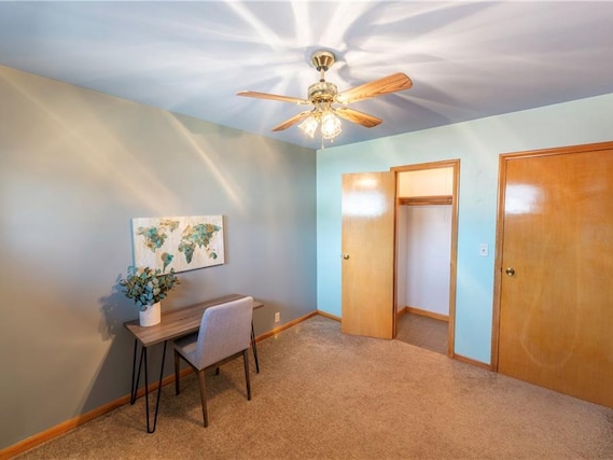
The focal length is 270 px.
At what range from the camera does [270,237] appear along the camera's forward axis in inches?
128

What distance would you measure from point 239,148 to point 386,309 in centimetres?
244

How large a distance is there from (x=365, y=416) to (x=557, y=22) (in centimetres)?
254

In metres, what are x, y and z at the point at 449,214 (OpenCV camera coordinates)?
(1.89, -0.20, 3.62)

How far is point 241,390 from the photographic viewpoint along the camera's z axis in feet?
7.57

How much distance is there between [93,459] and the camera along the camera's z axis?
5.49 feet

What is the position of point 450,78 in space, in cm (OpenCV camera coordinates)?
(93, -98, 176)

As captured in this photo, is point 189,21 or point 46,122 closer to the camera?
point 189,21

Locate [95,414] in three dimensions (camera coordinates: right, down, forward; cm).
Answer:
(-154, 134, 200)

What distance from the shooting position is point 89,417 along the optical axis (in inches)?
77.8

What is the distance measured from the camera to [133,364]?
217 cm

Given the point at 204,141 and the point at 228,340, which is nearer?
the point at 228,340

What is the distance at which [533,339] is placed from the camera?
237cm

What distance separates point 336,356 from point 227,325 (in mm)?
1379

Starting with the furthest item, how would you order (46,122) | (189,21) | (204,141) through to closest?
1. (204,141)
2. (46,122)
3. (189,21)

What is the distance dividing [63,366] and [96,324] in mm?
302

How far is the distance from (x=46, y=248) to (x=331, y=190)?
2.89m

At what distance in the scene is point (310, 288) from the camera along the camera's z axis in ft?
12.6

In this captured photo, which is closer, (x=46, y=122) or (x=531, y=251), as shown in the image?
(x=46, y=122)

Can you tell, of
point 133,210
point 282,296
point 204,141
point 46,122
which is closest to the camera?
point 46,122

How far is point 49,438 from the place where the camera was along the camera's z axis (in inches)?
71.3

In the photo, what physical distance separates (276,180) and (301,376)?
2.10m

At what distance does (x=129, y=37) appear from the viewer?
133 centimetres
